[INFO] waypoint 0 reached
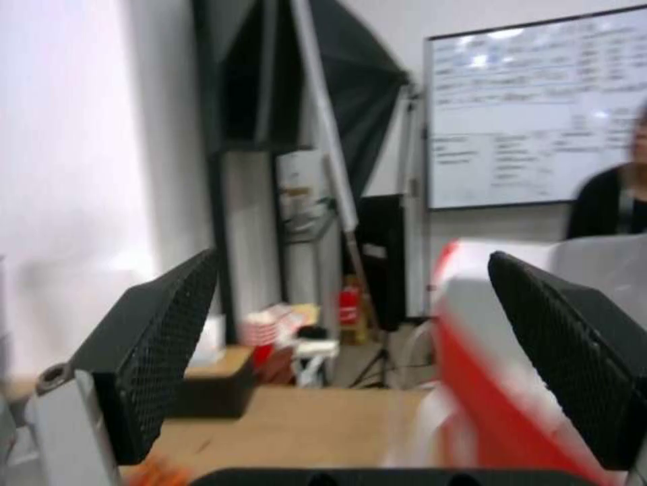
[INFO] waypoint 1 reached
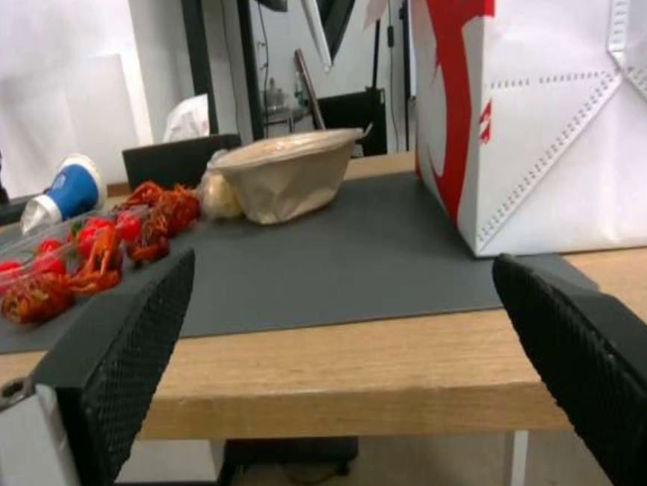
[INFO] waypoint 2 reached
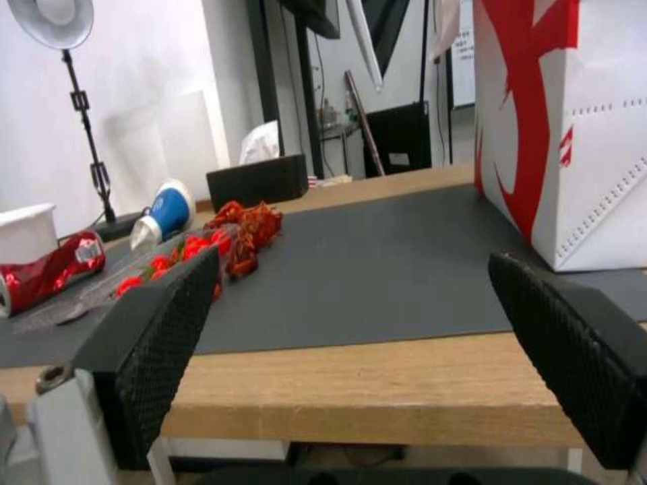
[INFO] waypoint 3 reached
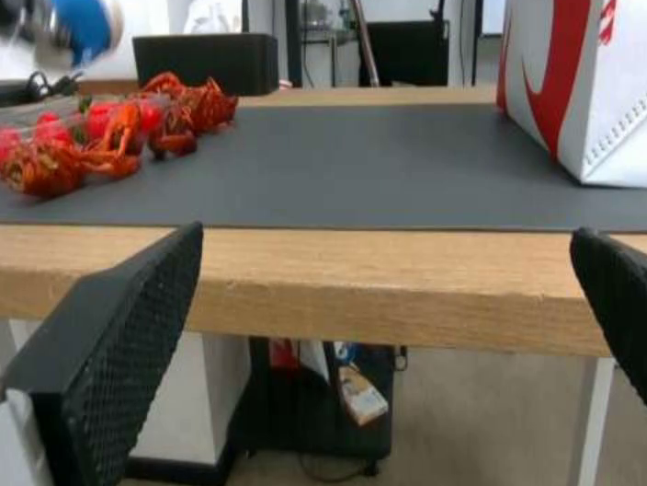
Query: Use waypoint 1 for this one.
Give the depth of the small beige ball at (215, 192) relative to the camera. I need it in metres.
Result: Looks like 0.49 m.
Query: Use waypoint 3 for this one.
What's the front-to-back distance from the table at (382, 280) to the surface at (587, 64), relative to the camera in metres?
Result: Looks like 0.08 m.
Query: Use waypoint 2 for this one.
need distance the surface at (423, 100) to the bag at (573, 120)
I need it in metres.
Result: It comes to 2.57 m.
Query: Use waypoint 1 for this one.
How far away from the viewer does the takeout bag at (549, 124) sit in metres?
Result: Maybe 0.26 m.
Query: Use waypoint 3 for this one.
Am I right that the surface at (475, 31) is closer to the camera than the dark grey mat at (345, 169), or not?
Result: No
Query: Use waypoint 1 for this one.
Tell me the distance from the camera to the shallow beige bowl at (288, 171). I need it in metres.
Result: 0.42 m from the camera.
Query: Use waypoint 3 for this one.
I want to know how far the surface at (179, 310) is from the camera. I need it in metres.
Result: Looks like 0.11 m.
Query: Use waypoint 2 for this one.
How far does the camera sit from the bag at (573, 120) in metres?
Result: 0.24 m, roughly.
